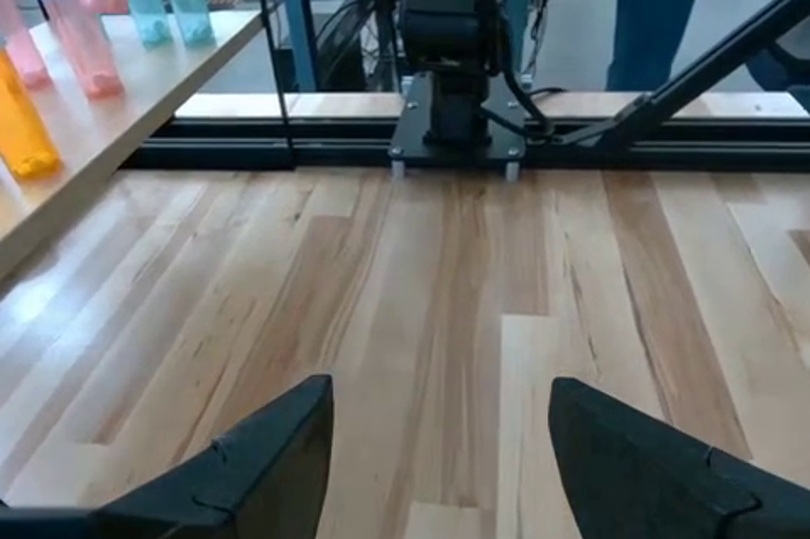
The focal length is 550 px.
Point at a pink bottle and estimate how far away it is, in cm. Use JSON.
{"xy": [78, 39], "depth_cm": 31.5}
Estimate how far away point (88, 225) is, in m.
0.51
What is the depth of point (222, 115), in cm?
62.8
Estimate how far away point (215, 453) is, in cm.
7.2
